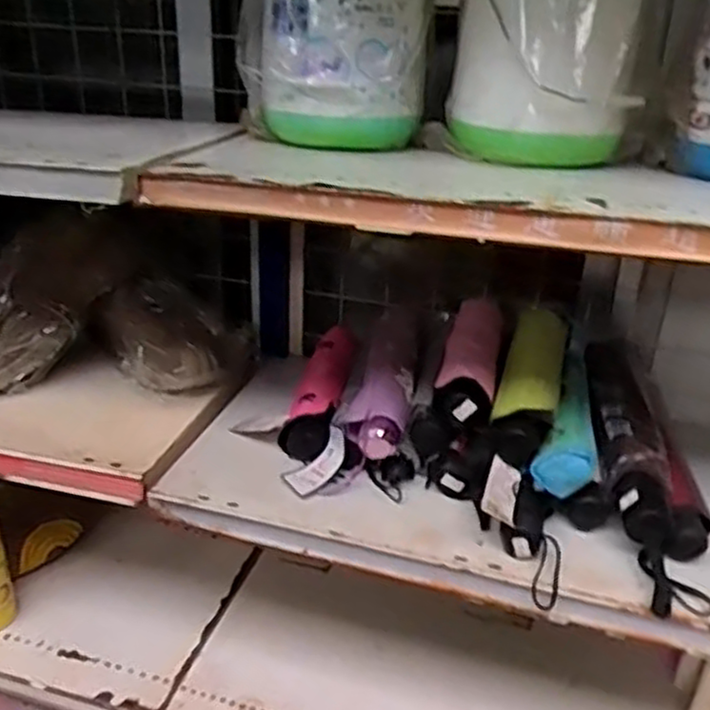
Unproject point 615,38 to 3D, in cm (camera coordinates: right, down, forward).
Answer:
(21.6, -26.3, 62.8)

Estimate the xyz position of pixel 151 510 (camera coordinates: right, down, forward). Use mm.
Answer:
(-195, 150, 726)

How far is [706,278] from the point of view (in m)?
0.86

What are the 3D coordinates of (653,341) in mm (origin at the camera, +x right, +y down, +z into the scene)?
(364, -17, 922)

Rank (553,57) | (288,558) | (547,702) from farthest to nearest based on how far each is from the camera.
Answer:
(288,558) > (547,702) > (553,57)

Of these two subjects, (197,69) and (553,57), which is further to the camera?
(197,69)

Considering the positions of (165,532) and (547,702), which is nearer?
(547,702)

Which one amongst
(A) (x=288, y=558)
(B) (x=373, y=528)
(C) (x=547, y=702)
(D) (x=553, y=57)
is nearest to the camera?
(D) (x=553, y=57)

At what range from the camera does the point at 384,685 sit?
95.3 centimetres

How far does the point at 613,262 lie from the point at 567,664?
49.7 cm

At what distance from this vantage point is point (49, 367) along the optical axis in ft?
2.83

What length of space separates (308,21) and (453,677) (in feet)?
2.57

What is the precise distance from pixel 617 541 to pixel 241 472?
36.0 cm

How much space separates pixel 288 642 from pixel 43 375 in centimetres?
45.0

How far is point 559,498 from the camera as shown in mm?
683

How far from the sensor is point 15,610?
907mm

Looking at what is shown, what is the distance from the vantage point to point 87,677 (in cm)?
87.5

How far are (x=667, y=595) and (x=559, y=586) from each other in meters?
0.09

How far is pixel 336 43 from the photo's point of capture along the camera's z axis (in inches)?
27.07

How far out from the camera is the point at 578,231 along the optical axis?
0.53m

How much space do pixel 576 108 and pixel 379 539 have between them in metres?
0.41

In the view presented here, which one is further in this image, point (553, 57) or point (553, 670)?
point (553, 670)

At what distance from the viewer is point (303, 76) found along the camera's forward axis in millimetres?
710
